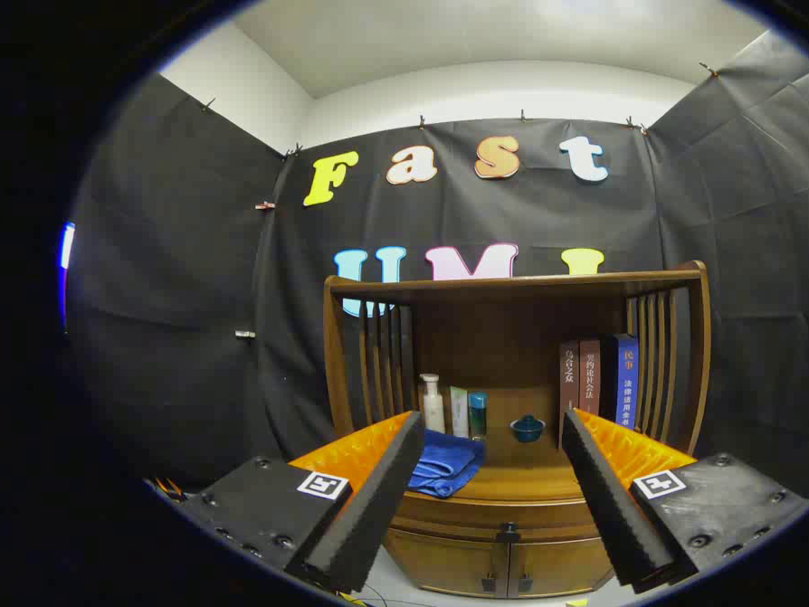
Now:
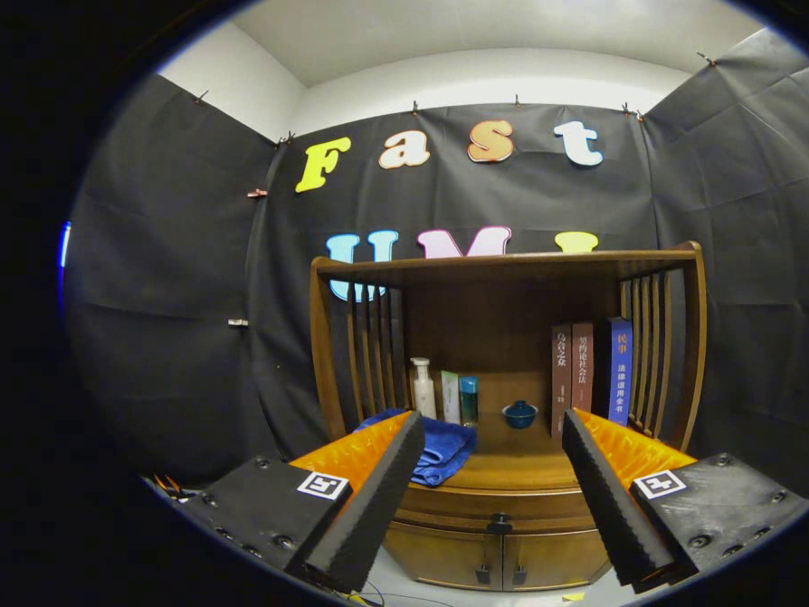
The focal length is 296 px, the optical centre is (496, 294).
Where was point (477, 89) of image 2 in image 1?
[482, 102]
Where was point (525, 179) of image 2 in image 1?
[531, 195]
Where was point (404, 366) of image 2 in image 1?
[414, 382]
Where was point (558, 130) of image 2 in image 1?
[564, 146]
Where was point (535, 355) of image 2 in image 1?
[542, 372]
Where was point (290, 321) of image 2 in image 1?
[298, 334]
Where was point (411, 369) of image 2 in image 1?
[420, 385]
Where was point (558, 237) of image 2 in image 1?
[565, 254]
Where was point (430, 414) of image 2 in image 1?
[439, 429]
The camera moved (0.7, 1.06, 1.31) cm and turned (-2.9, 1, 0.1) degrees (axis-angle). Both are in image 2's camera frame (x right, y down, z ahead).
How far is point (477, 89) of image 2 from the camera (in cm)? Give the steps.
In image 1: (482, 102)
Lens distortion: too large to triangulate
Depth ≈ 119.3 cm
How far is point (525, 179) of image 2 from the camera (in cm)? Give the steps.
In image 1: (531, 195)
Lens distortion: too large to triangulate
Depth ≈ 106.7 cm
